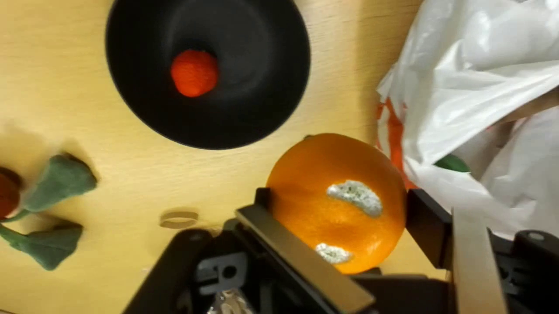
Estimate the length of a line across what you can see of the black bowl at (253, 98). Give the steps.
Real size: about 17.1 cm
Edges: (111, 75), (308, 75)
Size in the image = 308 - 111 = 197 px
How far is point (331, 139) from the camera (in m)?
0.158
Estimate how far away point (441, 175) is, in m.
0.297
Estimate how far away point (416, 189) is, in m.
0.161
